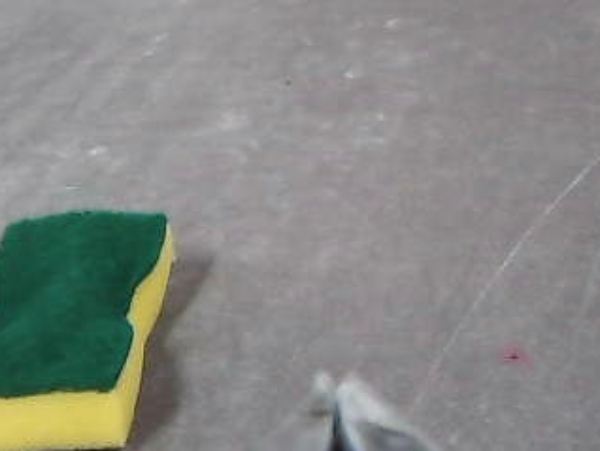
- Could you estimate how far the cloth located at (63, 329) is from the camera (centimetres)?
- Estimated at 29.9 cm.
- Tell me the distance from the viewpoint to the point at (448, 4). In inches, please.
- Roughly 24.1 in.
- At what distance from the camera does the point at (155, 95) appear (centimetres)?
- The camera is 54.2 cm from the point at (155, 95).
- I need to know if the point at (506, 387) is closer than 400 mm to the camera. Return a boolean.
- True
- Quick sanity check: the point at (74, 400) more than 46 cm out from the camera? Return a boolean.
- False
